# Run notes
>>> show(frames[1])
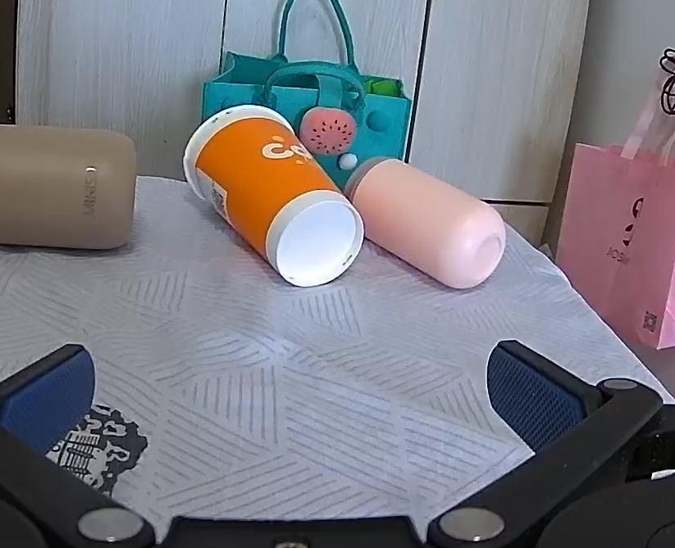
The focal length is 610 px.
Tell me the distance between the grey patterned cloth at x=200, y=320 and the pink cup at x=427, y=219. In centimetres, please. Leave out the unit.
16.2
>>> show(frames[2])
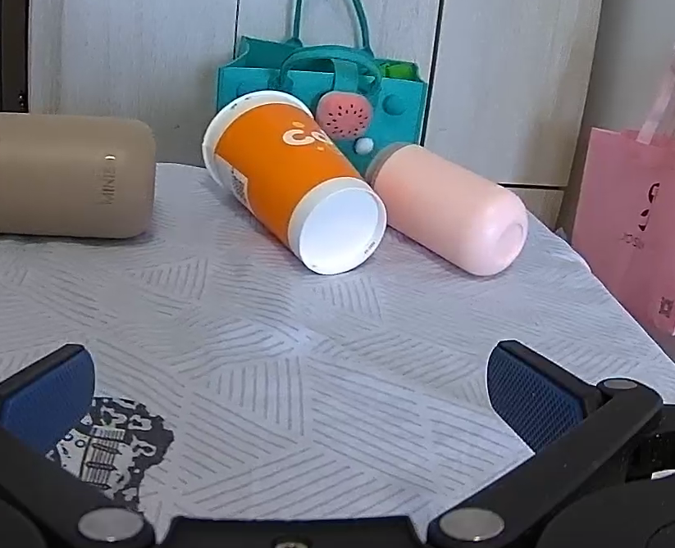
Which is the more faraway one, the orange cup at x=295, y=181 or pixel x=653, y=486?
orange cup at x=295, y=181
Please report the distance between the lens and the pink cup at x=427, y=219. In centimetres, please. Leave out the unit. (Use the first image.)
39.0
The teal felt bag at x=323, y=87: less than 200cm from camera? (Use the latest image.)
yes
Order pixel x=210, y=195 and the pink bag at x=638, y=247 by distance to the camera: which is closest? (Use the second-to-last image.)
pixel x=210, y=195
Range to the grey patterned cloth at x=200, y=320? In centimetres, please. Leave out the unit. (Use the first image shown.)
31.3
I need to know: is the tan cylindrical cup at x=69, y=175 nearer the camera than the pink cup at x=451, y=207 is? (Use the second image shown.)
yes
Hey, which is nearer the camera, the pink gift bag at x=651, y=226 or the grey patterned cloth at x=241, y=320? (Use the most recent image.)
grey patterned cloth
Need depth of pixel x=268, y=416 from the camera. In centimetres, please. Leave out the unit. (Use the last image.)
24.8
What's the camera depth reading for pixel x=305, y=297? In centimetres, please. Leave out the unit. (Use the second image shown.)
33.9
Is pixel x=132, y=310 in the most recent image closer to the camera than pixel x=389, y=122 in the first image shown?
yes
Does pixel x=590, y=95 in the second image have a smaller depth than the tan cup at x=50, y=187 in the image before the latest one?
no
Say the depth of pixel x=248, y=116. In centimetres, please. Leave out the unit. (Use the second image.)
40.8
